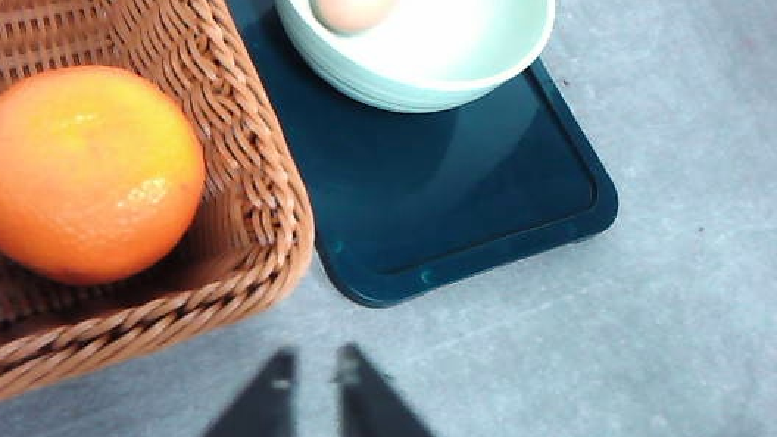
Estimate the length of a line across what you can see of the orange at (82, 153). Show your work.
True span: about 7.2 cm
Edge pixels: (72, 69), (98, 283)
Span in the image = sqrt((98 - 72)^2 + (283 - 69)^2) = 216 px
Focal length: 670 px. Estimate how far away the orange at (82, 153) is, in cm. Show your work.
Distance from the camera = focal length * true span / span in the image = 670 * 7.2 / 216 = 22.3 cm
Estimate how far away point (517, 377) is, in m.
0.299
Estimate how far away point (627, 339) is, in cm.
32.4
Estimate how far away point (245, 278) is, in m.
0.215
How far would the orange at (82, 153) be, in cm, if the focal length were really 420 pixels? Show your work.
Distance from the camera = focal length * true span / span in the image = 420 * 7.2 / 216 = 14.0 cm
